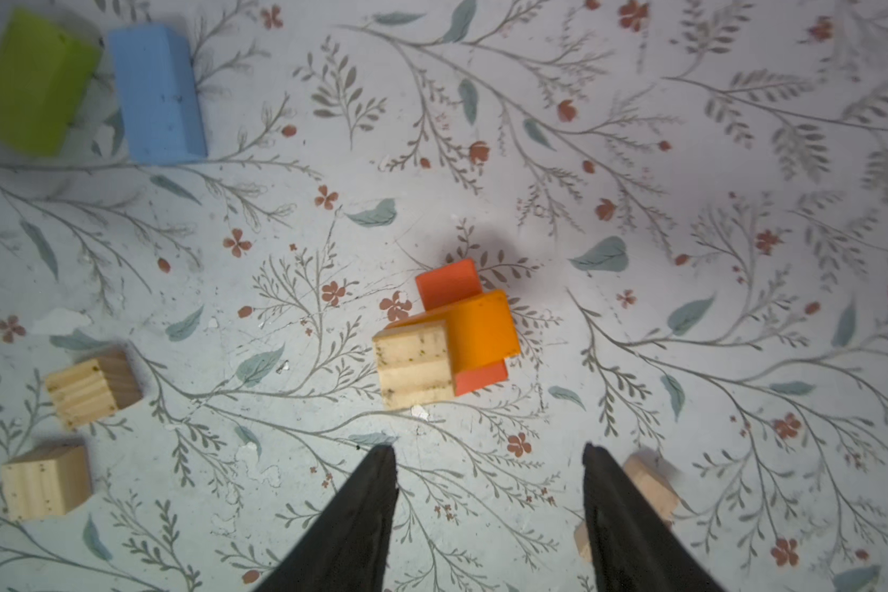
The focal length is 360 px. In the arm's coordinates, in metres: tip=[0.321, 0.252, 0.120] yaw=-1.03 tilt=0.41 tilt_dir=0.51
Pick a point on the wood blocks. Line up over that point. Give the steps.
Wood blocks: pixel (416, 364)
Spot straight below the gripper: (483, 373)
Gap right in the image: about -0.028 m
Gap up in the image: about 0.008 m
Image right, in the arm's axes = (cos(yaw), sin(yaw)) = (cos(-1.03), sin(-1.03)) = (0.515, -0.857)
Image up, in the arm's axes = (-sin(yaw), cos(yaw)) = (0.857, 0.515)
Move = gap right * image right + gap up * image up = -0.028 * (0.515, -0.857) + 0.008 * (0.857, 0.515) = (-0.008, 0.028) m
Goal = tip + move = (0.321, 0.252) + (-0.008, 0.028) = (0.313, 0.280) m
Distance to move = sqrt((-0.008)^2 + 0.028^2) = 0.029 m
Lined up already (within 0.02 m)? 0.029 >= 0.02, so no
